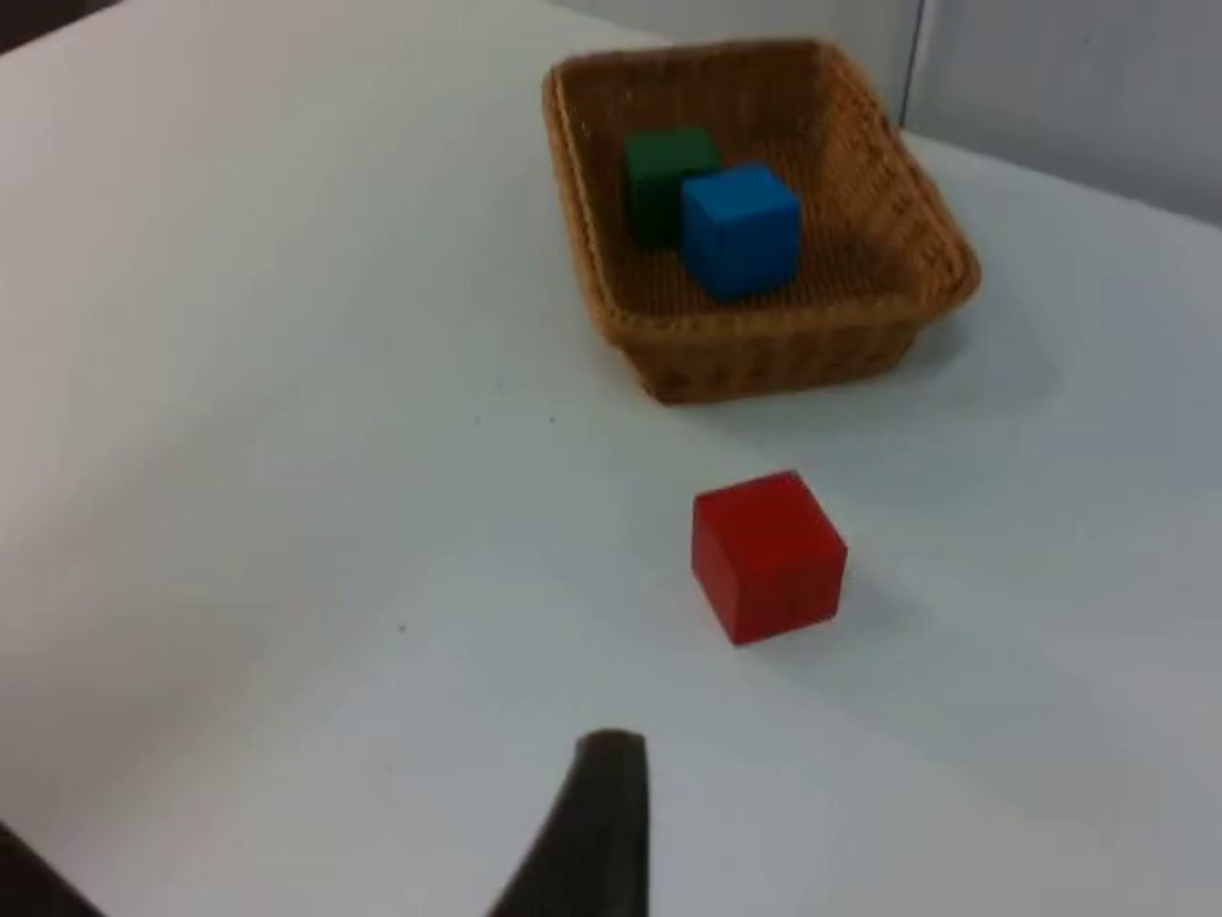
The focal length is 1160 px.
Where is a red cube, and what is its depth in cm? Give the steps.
Location: (770, 554)
Opposite edges: (748, 482), (791, 629)
Span in pixels = √((791 - 748)² + (629 - 482)²) = 153 px
Actual span ≈ 6.6 cm
Depth = focal length · actual span / span in pixels = 1160 · 6.6 / 153 = 50.0 cm
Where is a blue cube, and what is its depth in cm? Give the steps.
Location: (739, 214)
Opposite edges: (727, 171), (755, 290)
Span in pixels = √((755 - 727)² + (290 - 171)²) = 122 px
Actual span ≈ 6.7 cm
Depth = focal length · actual span / span in pixels = 1160 · 6.7 / 122 = 63.7 cm
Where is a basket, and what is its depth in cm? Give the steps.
Location: (888, 266)
Opposite edges: (571, 245), (927, 177)
Span in pixels = √((927 - 571)² + (245 - 177)²) = 362 px
Actual span ≈ 19.8 cm
Depth = focal length · actual span / span in pixels = 1160 · 19.8 / 362 = 63.4 cm
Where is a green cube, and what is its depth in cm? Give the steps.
Location: (659, 157)
Opposite edges: (672, 130), (672, 247)
Span in pixels = 247 - 130 = 117 px
Actual span ≈ 6.6 cm
Depth = focal length · actual span / span in pixels = 1160 · 6.6 / 117 = 65.4 cm
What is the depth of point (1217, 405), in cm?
59.6
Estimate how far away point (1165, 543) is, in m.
0.53
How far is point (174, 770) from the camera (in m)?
0.47
